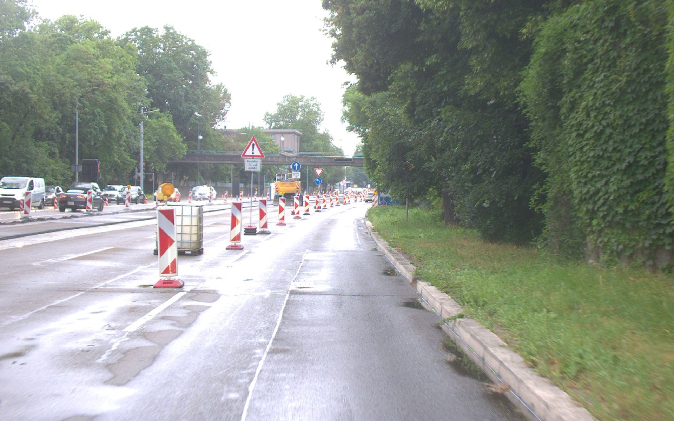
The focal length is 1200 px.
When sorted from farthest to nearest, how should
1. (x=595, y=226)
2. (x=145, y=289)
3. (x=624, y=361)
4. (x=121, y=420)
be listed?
1. (x=595, y=226)
2. (x=145, y=289)
3. (x=624, y=361)
4. (x=121, y=420)

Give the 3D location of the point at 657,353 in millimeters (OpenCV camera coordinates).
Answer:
(2473, 1121, 9210)

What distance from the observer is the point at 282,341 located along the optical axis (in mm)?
11933

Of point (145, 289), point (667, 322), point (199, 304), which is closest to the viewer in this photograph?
point (667, 322)

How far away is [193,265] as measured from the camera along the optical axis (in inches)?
907

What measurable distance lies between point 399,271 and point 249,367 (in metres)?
11.7

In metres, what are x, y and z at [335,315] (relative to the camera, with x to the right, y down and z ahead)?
(0.01, 1.30, 14.35)

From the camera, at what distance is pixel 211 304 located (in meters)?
15.6

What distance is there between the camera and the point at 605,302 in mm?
13300

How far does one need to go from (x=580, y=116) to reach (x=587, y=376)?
36.6 ft

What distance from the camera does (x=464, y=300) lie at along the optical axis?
15.1m

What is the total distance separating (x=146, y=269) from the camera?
21.6 m

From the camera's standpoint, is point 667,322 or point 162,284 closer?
point 667,322

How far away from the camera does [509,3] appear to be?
73.5 feet

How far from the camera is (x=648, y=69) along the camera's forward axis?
17843 millimetres

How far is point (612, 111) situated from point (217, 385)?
1091 centimetres

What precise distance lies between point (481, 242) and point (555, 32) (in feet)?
27.6

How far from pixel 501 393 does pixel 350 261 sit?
1582 cm

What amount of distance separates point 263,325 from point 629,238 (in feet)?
24.4

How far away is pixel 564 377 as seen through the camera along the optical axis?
8.64 meters

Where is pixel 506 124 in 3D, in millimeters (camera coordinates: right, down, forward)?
(3681, -1739, 25734)

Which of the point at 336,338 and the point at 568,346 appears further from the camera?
the point at 336,338

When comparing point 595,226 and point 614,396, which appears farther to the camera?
point 595,226
